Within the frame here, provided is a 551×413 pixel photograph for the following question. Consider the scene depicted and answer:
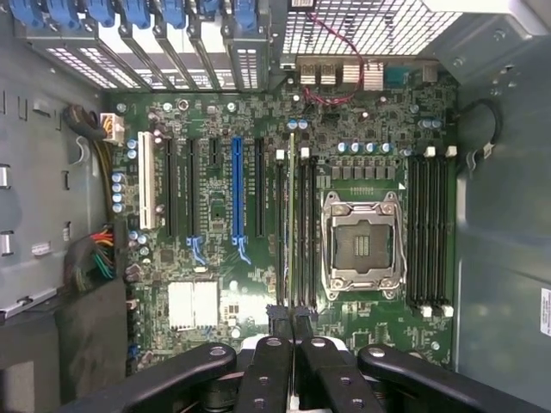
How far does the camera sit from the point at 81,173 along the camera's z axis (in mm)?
273

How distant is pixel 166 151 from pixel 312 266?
17.0 centimetres

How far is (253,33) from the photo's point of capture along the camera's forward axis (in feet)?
0.660

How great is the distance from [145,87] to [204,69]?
0.236ft

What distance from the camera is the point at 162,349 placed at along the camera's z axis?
0.320 meters

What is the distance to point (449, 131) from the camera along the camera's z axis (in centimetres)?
32.0

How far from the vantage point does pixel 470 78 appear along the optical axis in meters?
0.260

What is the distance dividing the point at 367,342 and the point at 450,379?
0.849 ft

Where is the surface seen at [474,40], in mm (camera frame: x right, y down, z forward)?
(132, -112, 221)

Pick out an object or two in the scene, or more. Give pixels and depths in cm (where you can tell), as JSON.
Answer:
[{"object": "ram", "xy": [290, 214]}, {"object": "motherboard", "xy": [214, 283], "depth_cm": 31.2}, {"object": "processor socket", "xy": [362, 245], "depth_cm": 31.9}]

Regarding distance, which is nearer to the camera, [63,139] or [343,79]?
[63,139]

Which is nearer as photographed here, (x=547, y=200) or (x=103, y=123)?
(x=547, y=200)

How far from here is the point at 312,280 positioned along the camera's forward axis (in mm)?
320

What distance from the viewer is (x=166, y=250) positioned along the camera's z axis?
12.39 inches

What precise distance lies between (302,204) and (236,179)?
2.57 inches

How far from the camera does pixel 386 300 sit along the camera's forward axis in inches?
12.79

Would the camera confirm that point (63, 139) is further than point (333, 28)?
Yes

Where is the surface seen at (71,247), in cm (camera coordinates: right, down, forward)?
(-15.2, 2.8, 25.2)
